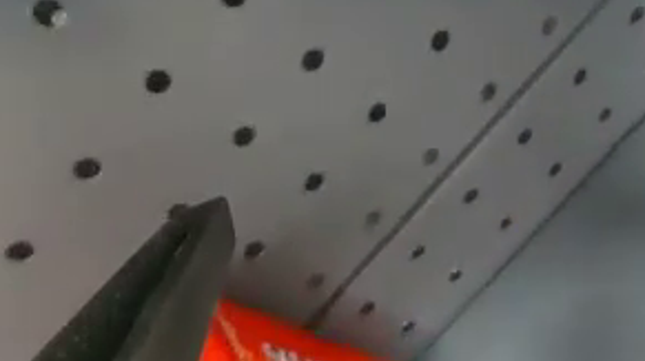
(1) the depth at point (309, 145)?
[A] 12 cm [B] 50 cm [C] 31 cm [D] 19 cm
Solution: D
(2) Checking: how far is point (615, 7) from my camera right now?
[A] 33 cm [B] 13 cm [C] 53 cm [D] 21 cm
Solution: D
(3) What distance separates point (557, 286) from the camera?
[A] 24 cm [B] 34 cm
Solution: A
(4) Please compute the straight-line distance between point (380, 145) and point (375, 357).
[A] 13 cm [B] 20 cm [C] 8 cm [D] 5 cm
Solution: C
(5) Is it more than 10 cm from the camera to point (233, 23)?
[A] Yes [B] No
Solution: A
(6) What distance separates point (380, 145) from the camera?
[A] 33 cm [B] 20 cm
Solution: B
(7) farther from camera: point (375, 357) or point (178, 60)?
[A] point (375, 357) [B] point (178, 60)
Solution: A
